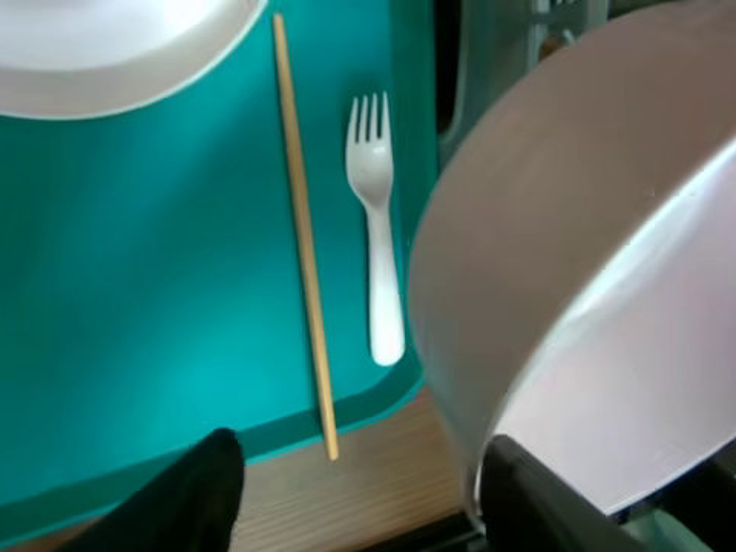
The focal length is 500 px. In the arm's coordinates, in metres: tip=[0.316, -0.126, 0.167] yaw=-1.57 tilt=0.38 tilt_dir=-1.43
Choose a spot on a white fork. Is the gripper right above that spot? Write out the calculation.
White fork: at (368, 146)
Going straight down, the gripper lands at: (231, 215)
Offset right in the image ~ 0.069 m
Offset up in the image ~ 0.030 m
Image right, in the arm's axes = (cos(yaw), sin(yaw)) = (cos(-1.57), sin(-1.57)) = (0.001, -1.000)
Image up, in the arm's axes = (-sin(yaw), cos(yaw)) = (1.000, 0.001)
Move = offset right * image right + offset up * image up = 0.069 * (0.001, -1.000) + 0.030 * (1.000, 0.001) = (0.030, -0.069) m
Goal = tip + move = (0.316, -0.126) + (0.030, -0.069) = (0.346, -0.195) m
Length of the move = sqrt(0.030**2 + (-0.069)**2) = 0.075 m
Lined up (within 0.02 m)? 0.075 >= 0.02, so no
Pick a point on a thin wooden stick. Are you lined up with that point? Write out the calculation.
Thin wooden stick: at (290, 120)
Going straight down, the gripper lands at: (231, 215)
Offset right in the image ~ 0.030 m
Offset up in the image ~ 0.044 m
Image right, in the arm's axes = (cos(yaw), sin(yaw)) = (cos(-1.57), sin(-1.57)) = (0.001, -1.000)
Image up, in the arm's axes = (-sin(yaw), cos(yaw)) = (1.000, 0.001)
Move = offset right * image right + offset up * image up = 0.030 * (0.001, -1.000) + 0.044 * (1.000, 0.001) = (0.044, -0.030) m
Goal = tip + move = (0.316, -0.126) + (0.044, -0.030) = (0.360, -0.156) m
Length of the move = sqrt(0.044**2 + (-0.030)**2) = 0.053 m
Lined up (within 0.02 m)? 0.053 >= 0.02, so no
